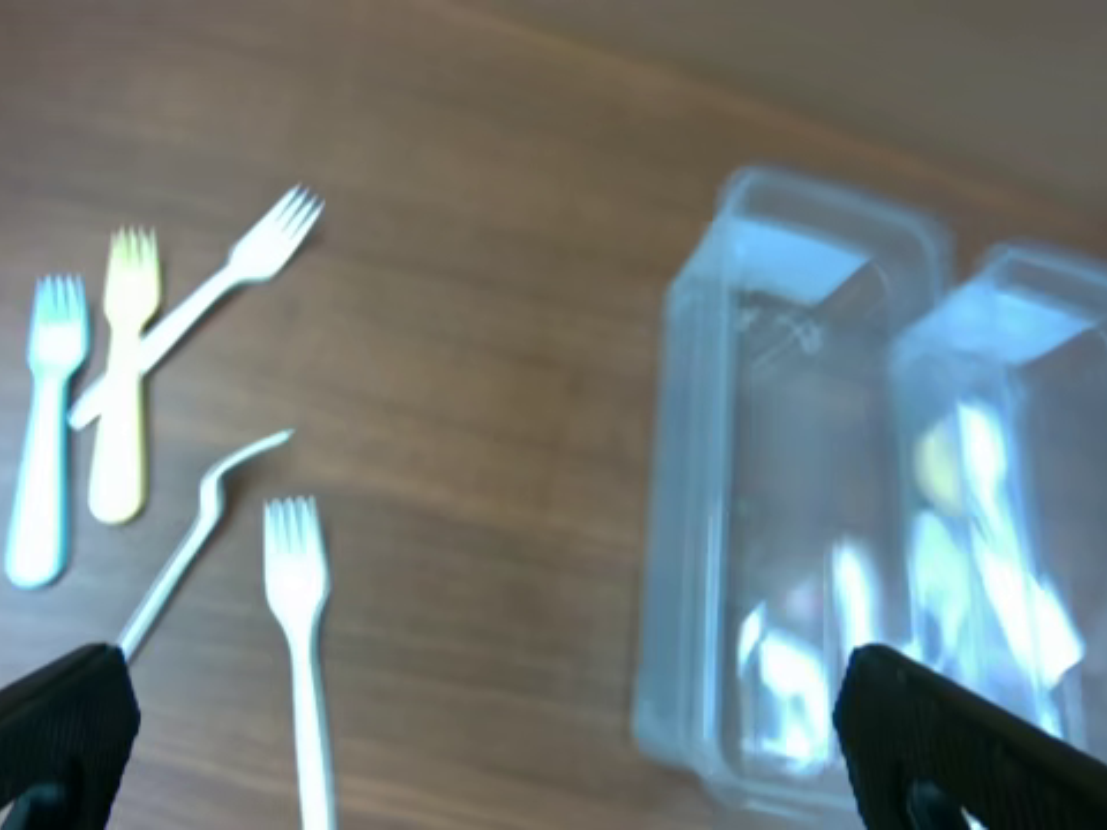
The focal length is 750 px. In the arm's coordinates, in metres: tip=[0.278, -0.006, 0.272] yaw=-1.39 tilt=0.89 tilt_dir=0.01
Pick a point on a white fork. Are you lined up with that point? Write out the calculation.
White fork: at (298, 586)
Going straight down, the gripper lands at: (362, 726)
Gap right in the image ≈ -0.036 m
Gap up in the image ≈ 0.064 m
Image right, in the arm's axes = (cos(yaw), sin(yaw)) = (cos(-1.39), sin(-1.39)) = (0.180, -0.984)
Image up, in the arm's axes = (-sin(yaw), cos(yaw)) = (0.984, 0.180)
Move = gap right · image right + gap up · image up = -0.036 · (0.180, -0.984) + 0.064 · (0.984, 0.180) = (0.056, 0.047) m
Target = tip + move = (0.278, -0.006) + (0.056, 0.047) = (0.334, 0.041) m
Length of the move = √(0.056² + 0.047²) = 0.073 m
Lined up (within 0.02 m)? 0.073 ≥ 0.02, so no
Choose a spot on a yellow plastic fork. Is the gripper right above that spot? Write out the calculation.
Yellow plastic fork: at (130, 298)
Going straight down, the gripper lands at: (362, 726)
Gap right in the image ≈ -0.142 m
Gap up in the image ≈ 0.212 m
Image right, in the arm's axes = (cos(yaw), sin(yaw)) = (cos(-1.39), sin(-1.39)) = (0.180, -0.984)
Image up, in the arm's axes = (-sin(yaw), cos(yaw)) = (0.984, 0.180)
Move = gap right · image right + gap up · image up = -0.142 · (0.180, -0.984) + 0.212 · (0.984, 0.180) = (0.183, 0.178) m
Target = tip + move = (0.278, -0.006) + (0.183, 0.178) = (0.461, 0.172) m
Length of the move = √(0.183² + 0.178²) = 0.255 m
Lined up (within 0.02 m)? 0.255 ≥ 0.02, so no
